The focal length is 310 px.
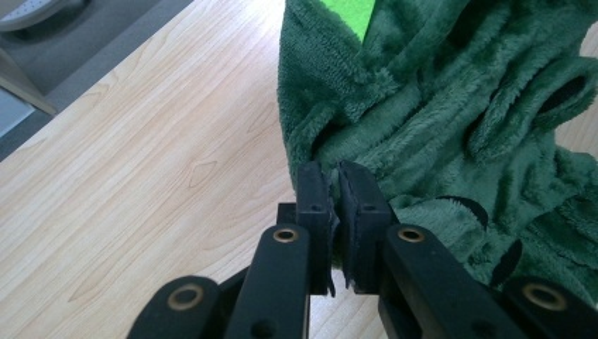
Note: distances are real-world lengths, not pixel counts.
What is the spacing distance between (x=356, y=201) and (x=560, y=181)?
139 mm

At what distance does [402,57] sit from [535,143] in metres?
0.077

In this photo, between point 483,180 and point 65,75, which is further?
point 65,75

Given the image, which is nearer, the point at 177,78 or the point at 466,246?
the point at 466,246

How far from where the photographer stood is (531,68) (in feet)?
0.373

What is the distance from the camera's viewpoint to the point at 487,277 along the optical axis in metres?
0.140

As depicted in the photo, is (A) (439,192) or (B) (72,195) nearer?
(A) (439,192)

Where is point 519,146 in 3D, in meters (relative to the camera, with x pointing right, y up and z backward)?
(0.099, 0.011, -0.136)

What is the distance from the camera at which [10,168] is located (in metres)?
0.306

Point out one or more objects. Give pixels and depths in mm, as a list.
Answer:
- fleece (425,141): 109 mm

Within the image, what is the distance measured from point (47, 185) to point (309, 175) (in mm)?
313

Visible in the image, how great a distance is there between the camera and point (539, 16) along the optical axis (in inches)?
4.59

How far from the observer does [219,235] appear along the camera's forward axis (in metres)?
0.239

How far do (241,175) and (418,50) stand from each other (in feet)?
0.569

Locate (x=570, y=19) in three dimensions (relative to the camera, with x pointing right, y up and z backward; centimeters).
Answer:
(11.0, 6.1, -12.4)

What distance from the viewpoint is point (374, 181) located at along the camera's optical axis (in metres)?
0.090

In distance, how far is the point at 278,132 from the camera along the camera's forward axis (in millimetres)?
267

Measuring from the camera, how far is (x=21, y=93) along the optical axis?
1.044 meters
